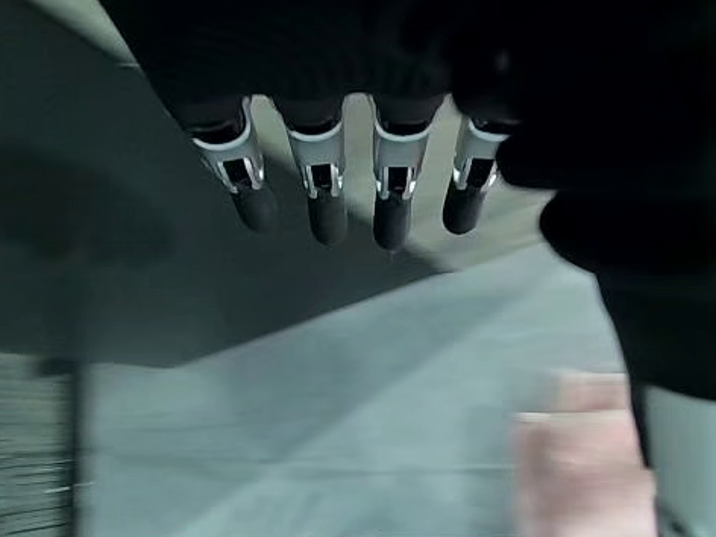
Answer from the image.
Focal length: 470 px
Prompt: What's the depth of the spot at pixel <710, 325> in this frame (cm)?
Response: 6.8

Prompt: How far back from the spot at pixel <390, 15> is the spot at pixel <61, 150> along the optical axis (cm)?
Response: 16.0

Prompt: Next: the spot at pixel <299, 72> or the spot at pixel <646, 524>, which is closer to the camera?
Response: spot at pixel <299, 72>

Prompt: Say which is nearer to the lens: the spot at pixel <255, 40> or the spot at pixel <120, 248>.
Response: spot at pixel <255, 40>

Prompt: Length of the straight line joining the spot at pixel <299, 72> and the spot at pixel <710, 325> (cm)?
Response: 7.5

